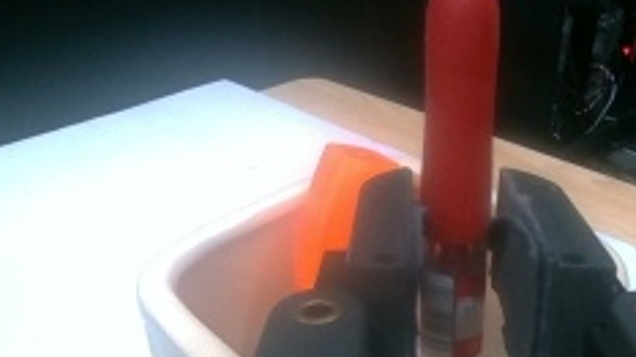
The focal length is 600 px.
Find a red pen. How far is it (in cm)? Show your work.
Pixel: (462, 6)
Edge pixels: (425, 148), (490, 151)
Span in pixels = √((490 - 425)² + (151 - 148)²) = 65 px
True span ≈ 1.0 cm
Distance from the camera = focal length · true span / span in pixels = 600 · 1.0 / 65 = 9.2 cm
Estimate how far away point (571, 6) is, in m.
1.671
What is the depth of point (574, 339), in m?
0.076
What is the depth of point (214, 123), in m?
0.454
